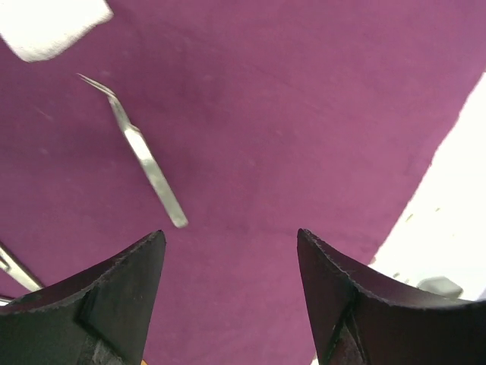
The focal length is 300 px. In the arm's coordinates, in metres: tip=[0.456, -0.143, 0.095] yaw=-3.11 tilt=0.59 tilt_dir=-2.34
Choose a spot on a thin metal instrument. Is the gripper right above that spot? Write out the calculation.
Thin metal instrument: pixel (132, 133)
Where the gripper would land: (189, 177)
Error right in the image: about -0.033 m
Error up in the image: about 0.036 m
Image right, in the arm's axes = (cos(yaw), sin(yaw)) = (cos(-3.11), sin(-3.11)) = (-1.000, -0.032)
Image up, in the arm's axes = (-sin(yaw), cos(yaw)) = (0.032, -1.000)
Move = error right * image right + error up * image up = -0.033 * (-1.000, -0.032) + 0.036 * (0.032, -1.000) = (0.034, -0.035) m
New position = tip + move = (0.456, -0.143) + (0.034, -0.035) = (0.490, -0.178) m
Length of the move = sqrt(0.034^2 + (-0.035)^2) = 0.049 m
Lined up (within 0.02 m)? 0.049 >= 0.02, so no
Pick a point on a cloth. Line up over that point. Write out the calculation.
Cloth: pixel (287, 115)
Where the gripper would land: (189, 177)
Error right in the image: about 0.079 m
Error up in the image: about 0.037 m
Image right, in the arm's axes = (cos(yaw), sin(yaw)) = (cos(-3.11), sin(-3.11)) = (-1.000, -0.032)
Image up, in the arm's axes = (-sin(yaw), cos(yaw)) = (0.032, -1.000)
Move = error right * image right + error up * image up = 0.079 * (-1.000, -0.032) + 0.037 * (0.032, -1.000) = (-0.078, -0.040) m
New position = tip + move = (0.456, -0.143) + (-0.078, -0.040) = (0.378, -0.183) m
Length of the move = sqrt((-0.078)^2 + (-0.040)^2) = 0.088 m
Lined up already (within 0.02 m)? 0.088 >= 0.02, so no
